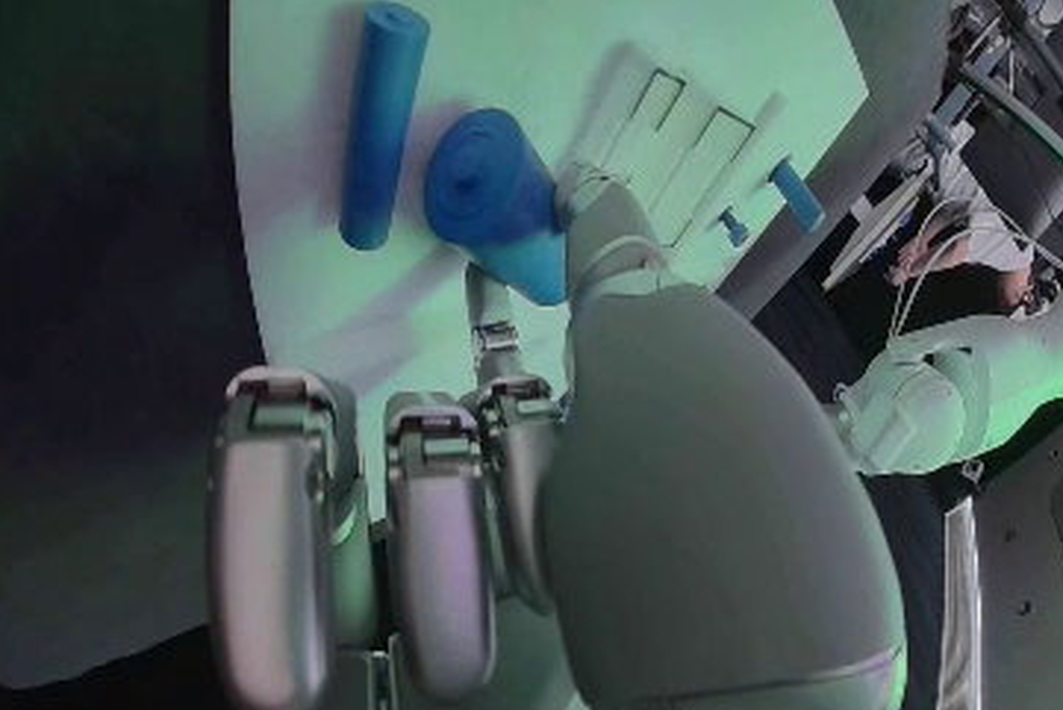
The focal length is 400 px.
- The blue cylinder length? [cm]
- about 5.0 centimeters
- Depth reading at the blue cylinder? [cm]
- about 7.4 centimeters
